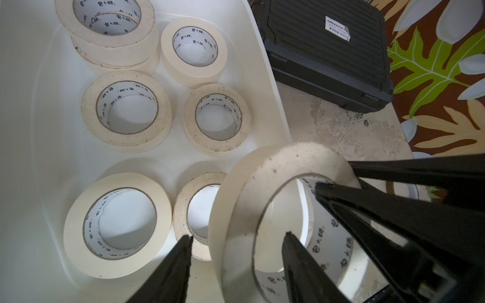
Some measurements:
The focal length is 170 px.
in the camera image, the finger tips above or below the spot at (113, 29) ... below
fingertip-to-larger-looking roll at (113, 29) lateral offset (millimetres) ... 221 to the left
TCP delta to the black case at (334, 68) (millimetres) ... 192 to the right / 68 up / 317 forward
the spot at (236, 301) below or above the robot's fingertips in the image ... below
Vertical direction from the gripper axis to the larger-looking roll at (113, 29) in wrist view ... up
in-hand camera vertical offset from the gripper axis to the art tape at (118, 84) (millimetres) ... 53 up
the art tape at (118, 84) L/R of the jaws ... left
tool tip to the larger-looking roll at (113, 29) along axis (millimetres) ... 289
